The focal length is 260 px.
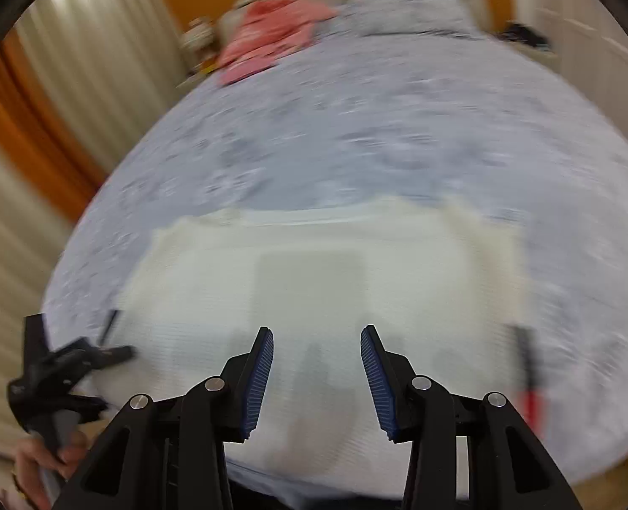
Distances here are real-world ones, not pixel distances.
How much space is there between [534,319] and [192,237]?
40.9 cm

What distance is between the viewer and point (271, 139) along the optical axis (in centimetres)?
43.4

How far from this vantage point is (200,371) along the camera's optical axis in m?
0.225

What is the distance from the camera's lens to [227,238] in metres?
0.315

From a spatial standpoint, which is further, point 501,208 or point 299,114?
point 299,114

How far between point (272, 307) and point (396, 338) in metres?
0.118

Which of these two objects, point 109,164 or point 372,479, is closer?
point 372,479

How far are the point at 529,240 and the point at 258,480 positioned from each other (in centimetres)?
35.6

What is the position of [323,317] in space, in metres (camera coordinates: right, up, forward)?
(0.008, -0.055, 0.227)

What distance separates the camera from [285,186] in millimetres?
343

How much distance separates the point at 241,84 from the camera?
772mm

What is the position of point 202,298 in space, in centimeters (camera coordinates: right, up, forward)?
(-12.5, -4.8, 27.2)

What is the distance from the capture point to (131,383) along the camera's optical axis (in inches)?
9.20

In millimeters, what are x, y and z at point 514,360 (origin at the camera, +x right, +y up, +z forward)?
(166, -84, 155)

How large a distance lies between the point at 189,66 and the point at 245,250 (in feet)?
7.892

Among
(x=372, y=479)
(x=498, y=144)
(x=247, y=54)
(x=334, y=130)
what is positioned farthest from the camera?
(x=247, y=54)

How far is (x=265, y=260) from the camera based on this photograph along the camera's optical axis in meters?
0.278

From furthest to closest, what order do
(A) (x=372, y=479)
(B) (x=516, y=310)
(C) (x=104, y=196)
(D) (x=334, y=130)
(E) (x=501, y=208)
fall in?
1. (C) (x=104, y=196)
2. (D) (x=334, y=130)
3. (E) (x=501, y=208)
4. (B) (x=516, y=310)
5. (A) (x=372, y=479)

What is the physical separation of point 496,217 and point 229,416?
29.5 cm

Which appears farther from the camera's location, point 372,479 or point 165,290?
point 165,290

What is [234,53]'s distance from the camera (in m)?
1.034

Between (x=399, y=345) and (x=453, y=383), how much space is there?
5.7cm

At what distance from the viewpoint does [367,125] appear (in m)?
0.383
